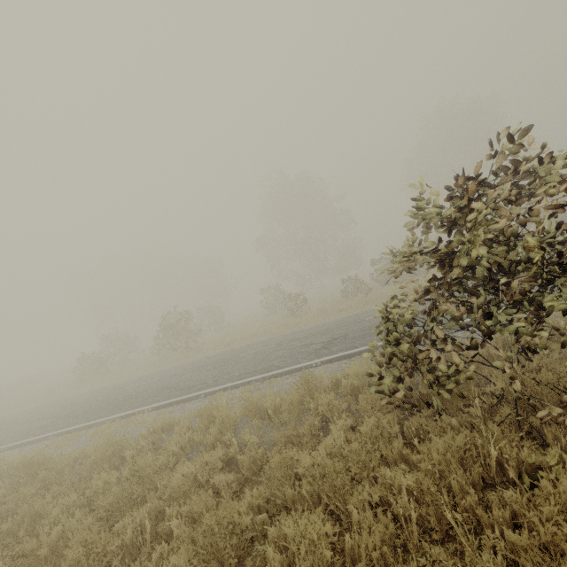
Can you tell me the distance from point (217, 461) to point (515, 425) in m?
4.32

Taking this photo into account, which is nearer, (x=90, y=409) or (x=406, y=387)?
(x=406, y=387)

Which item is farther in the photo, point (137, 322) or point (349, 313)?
point (137, 322)

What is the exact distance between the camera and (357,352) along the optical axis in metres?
8.49

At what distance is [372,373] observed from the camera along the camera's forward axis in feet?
14.2

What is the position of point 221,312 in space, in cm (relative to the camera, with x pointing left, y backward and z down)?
(676, -3070, 312)

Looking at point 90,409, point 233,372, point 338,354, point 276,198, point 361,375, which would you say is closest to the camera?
point 361,375

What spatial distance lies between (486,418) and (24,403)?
28797 mm

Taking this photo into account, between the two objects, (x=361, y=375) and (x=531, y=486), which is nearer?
(x=531, y=486)

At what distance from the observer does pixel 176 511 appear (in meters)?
3.99

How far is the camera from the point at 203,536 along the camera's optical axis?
11.0 feet

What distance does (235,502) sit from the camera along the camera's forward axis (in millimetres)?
3359

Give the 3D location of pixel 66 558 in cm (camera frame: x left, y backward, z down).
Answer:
(276, -360, 349)

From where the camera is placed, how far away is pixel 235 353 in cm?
1393

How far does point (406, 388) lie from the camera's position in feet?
13.7

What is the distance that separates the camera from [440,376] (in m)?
4.28

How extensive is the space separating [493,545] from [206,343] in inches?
770

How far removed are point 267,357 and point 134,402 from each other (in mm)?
5228

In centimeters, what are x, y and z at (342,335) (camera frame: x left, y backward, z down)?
(-221, -1064, 195)

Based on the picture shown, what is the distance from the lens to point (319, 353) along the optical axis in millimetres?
9430

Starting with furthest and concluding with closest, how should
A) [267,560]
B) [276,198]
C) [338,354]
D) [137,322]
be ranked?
1. [137,322]
2. [276,198]
3. [338,354]
4. [267,560]

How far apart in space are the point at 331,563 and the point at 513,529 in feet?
5.82

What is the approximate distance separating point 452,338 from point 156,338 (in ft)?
66.0
